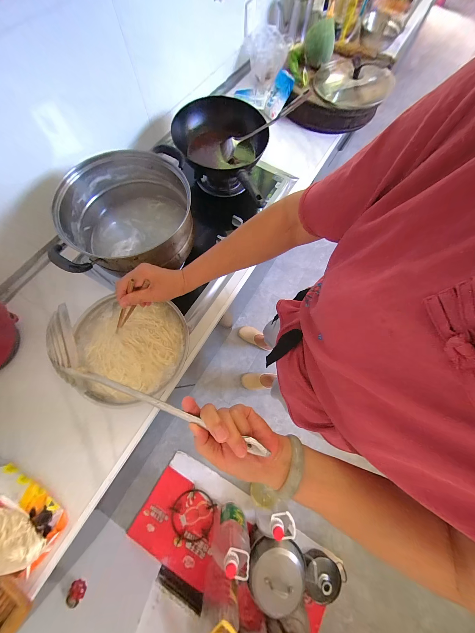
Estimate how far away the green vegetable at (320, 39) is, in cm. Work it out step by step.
Opposite edges: (324, 17), (315, 69)
Actual size ≈ 20.6 cm
Size in pixels = √((324 - 315)² + (69 - 17)²) = 53 px
Focal length ≈ 210 px
Distance = focal length · actual size / size in pixels = 210 · 20.6 / 53 = 81.6 cm
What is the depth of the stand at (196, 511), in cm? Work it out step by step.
Opposite edges: (193, 485), (193, 543)
Actual size ≈ 29.7 cm
Size in pixels = 543 - 485 = 58 px
Distance = focal length · actual size / size in pixels = 210 · 29.7 / 58 = 107.5 cm
